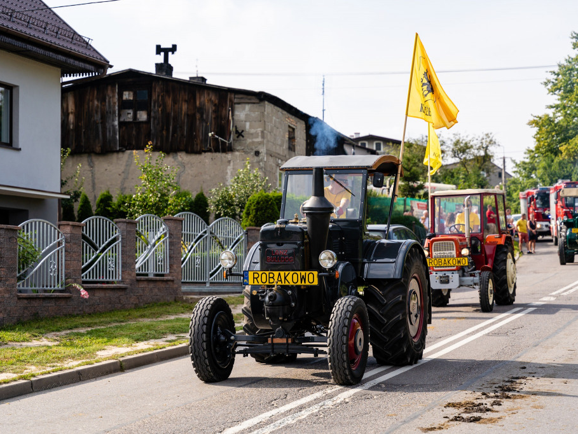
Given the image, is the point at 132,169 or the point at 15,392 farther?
the point at 132,169

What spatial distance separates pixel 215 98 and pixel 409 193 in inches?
812

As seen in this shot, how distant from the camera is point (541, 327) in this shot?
40.5ft

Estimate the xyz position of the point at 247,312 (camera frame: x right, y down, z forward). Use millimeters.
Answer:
(-454, 1028, 8088)

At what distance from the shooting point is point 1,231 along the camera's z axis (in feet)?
40.4

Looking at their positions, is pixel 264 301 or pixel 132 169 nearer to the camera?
pixel 264 301

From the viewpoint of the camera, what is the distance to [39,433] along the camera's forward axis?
20.1ft

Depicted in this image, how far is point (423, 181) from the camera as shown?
54.7 m

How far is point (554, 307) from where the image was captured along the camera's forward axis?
15.6m

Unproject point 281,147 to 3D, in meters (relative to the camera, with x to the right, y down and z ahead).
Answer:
(-0.37, -3.36, 36.01)

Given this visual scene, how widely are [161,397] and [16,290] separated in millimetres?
5913

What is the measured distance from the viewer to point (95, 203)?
35361mm

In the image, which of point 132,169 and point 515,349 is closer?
point 515,349

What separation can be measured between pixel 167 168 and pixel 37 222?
1778cm

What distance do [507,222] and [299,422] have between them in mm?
11959

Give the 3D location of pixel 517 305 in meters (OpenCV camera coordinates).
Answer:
(5.03, 1.94, 16.38)

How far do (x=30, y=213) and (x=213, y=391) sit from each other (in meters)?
13.3

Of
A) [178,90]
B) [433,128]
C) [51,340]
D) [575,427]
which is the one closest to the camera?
[575,427]

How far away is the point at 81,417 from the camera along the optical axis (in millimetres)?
6715

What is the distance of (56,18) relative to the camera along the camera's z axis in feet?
67.2

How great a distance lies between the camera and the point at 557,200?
103 feet

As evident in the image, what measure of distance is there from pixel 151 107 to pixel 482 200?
839 inches

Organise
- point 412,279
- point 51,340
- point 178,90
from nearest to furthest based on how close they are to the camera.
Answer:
point 412,279
point 51,340
point 178,90
